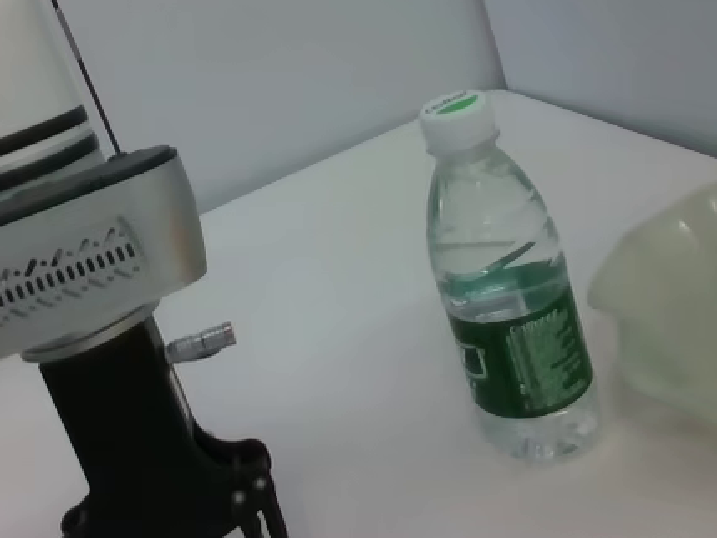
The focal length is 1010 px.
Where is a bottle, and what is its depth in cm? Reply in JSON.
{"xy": [508, 318], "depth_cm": 45.6}
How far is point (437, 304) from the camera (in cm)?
64.6
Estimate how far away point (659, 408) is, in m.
0.497
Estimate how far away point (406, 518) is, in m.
0.480
